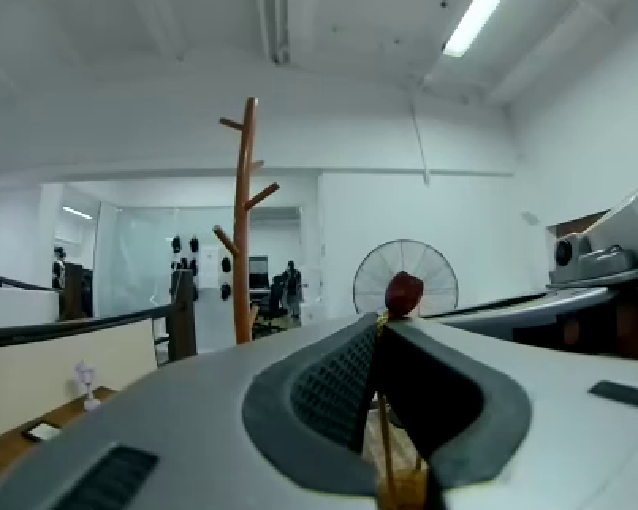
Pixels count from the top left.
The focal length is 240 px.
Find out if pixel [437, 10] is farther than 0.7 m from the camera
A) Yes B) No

A

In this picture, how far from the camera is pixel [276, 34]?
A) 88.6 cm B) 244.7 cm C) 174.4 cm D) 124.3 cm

C

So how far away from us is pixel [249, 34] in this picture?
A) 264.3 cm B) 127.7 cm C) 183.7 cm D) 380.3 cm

C

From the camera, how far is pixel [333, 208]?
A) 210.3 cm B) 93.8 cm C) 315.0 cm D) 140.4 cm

A

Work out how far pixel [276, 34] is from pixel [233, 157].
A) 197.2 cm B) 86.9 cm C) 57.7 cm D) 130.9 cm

D

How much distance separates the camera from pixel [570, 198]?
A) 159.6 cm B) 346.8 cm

A

